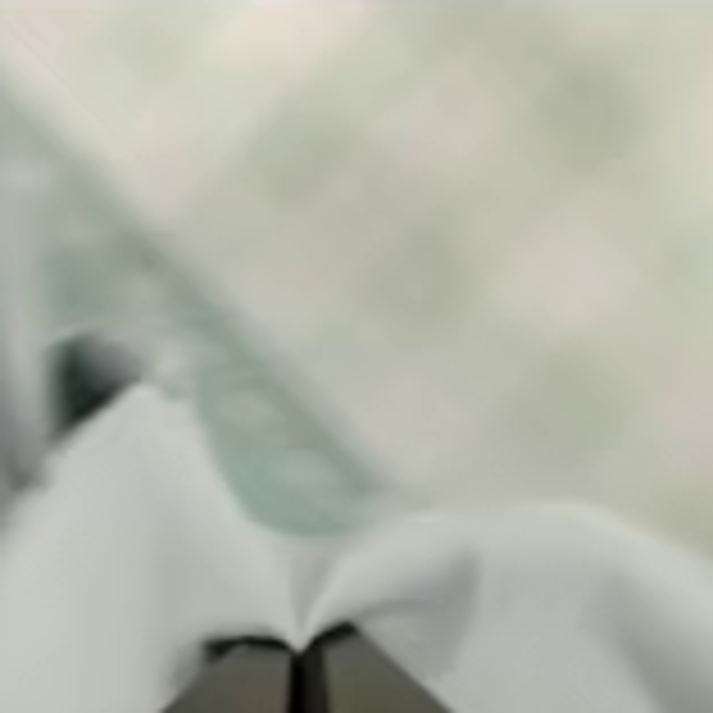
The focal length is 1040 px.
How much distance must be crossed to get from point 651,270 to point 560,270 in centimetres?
3.3

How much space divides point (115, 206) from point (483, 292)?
15.3 cm

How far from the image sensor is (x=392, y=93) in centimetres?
41.7

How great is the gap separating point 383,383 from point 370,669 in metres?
0.257

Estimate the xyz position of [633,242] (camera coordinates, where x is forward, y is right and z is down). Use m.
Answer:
(0.406, 0.104, -0.043)

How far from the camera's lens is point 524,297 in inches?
16.14

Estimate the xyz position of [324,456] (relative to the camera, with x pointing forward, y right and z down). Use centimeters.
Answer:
(40.9, -1.3, 3.9)

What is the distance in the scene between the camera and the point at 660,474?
404 millimetres

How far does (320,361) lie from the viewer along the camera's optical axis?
1.362 ft

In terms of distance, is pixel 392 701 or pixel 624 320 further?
pixel 624 320

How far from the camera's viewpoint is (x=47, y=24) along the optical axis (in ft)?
1.444

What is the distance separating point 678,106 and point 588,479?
5.61 inches

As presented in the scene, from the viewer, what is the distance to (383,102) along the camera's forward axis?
0.417 metres

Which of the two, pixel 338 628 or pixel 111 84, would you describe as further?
pixel 111 84

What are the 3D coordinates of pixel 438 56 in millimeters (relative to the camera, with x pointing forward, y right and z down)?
(414, 31, -115)

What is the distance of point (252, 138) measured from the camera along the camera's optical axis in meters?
0.424

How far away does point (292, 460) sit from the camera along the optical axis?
1.344 feet

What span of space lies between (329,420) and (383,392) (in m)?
0.024

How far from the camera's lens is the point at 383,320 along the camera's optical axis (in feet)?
1.361

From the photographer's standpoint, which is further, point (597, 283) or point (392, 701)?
point (597, 283)

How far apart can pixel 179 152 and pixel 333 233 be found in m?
0.072
